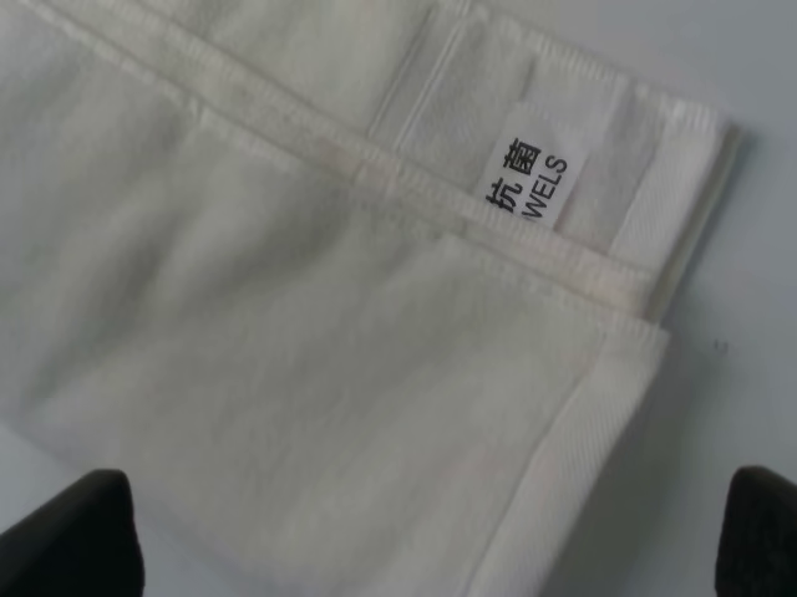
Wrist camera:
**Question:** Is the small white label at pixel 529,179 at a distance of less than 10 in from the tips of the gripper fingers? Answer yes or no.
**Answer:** yes

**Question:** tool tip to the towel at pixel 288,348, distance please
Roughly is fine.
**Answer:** 15 cm

